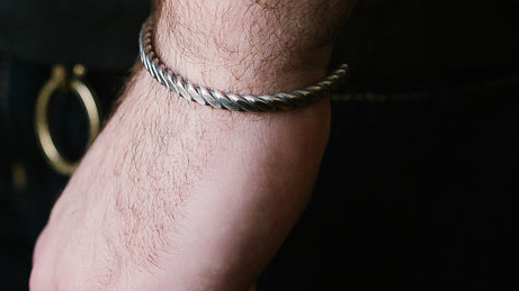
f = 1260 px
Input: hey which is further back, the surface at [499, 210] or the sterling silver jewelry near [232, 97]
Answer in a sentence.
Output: Measured from the camera, the farther of the surface at [499, 210] and the sterling silver jewelry near [232, 97] is the surface at [499, 210].
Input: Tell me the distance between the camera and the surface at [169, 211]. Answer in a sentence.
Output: Looking through the camera, the surface at [169, 211] is about 42.8 cm away.
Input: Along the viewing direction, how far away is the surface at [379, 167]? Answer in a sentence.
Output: The surface at [379, 167] has a depth from the camera of 52.8 cm.
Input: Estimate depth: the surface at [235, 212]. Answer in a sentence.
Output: The depth of the surface at [235, 212] is 42.2 cm.
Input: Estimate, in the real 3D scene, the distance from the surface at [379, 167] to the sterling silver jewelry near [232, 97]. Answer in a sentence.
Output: The sterling silver jewelry near [232, 97] lies at a distance from the surface at [379, 167] of about 13.0 cm.
